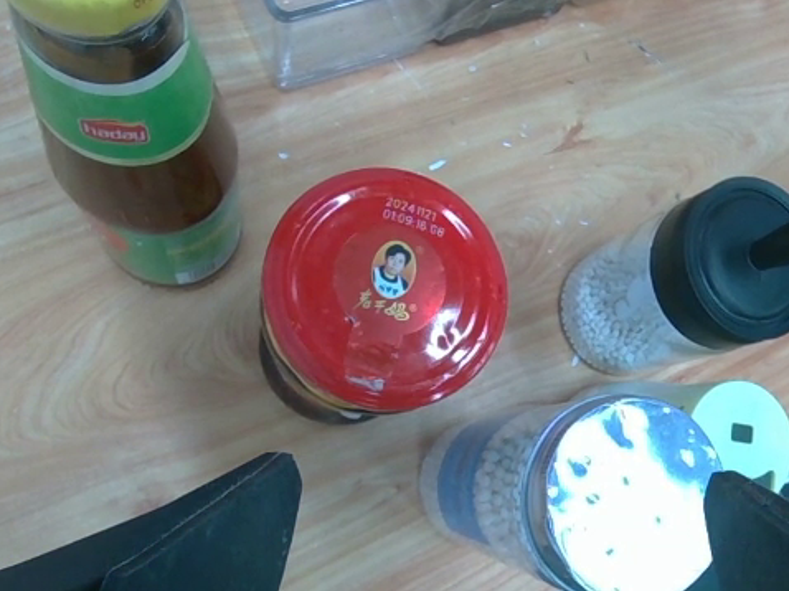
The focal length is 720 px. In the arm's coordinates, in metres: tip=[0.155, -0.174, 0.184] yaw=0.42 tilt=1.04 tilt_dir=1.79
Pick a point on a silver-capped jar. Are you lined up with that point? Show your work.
Silver-capped jar: pixel (563, 486)
Where the gripper would land if lowered vertically: (372, 479)
Offset right in the picture ≈ 0.028 m
Offset up in the picture ≈ -0.001 m
Picture right, in the arm's axes = (cos(yaw), sin(yaw)) = (cos(0.42), sin(0.42)) = (0.913, 0.408)
Picture up, in the arm's axes = (-sin(yaw), cos(yaw)) = (-0.408, 0.913)
Move = offset right × picture right + offset up × picture up = 0.028 × (0.913, 0.408) + (-0.001) × (-0.408, 0.913) = (0.026, 0.011) m
Goal = tip + move = (0.155, -0.174) + (0.026, 0.011) = (0.181, -0.163) m
Distance to move = √(0.026² + 0.011²) = 0.028 m
Lined up (within 0.02 m)? 0.028 ≥ 0.02, so no
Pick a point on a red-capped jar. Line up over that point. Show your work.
Red-capped jar: pixel (383, 283)
Where the gripper would land if lowered vertically: (372, 479)
Offset right in the picture ≈ -0.019 m
Offset up in the picture ≈ 0.050 m
Picture right, in the arm's axes = (cos(yaw), sin(yaw)) = (cos(0.42), sin(0.42)) = (0.913, 0.408)
Picture up, in the arm's axes = (-sin(yaw), cos(yaw)) = (-0.408, 0.913)
Move = offset right × picture right + offset up × picture up = -0.019 × (0.913, 0.408) + 0.050 × (-0.408, 0.913) = (-0.038, 0.038) m
Goal = tip + move = (0.155, -0.174) + (-0.038, 0.038) = (0.117, -0.136) m
Distance to move = √((-0.038)² + 0.038²) = 0.054 m
Already lined up (within 0.02 m)? 0.054 ≥ 0.02, so no
